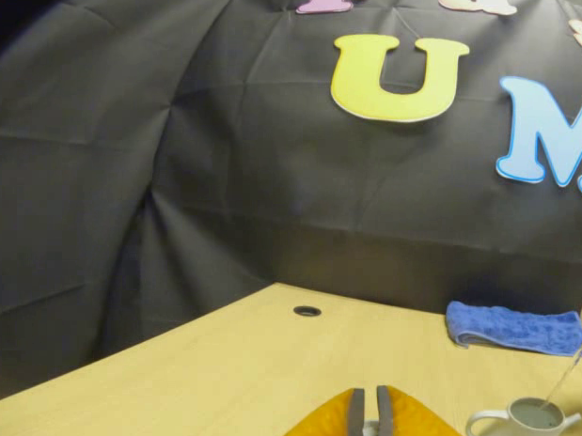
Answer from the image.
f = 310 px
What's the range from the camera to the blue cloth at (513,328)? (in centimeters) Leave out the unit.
43.2
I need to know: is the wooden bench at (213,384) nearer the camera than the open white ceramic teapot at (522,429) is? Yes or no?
no
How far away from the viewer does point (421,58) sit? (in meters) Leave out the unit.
0.650
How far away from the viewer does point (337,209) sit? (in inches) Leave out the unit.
27.3
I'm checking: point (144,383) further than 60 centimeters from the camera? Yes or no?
no
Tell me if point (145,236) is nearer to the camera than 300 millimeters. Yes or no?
no
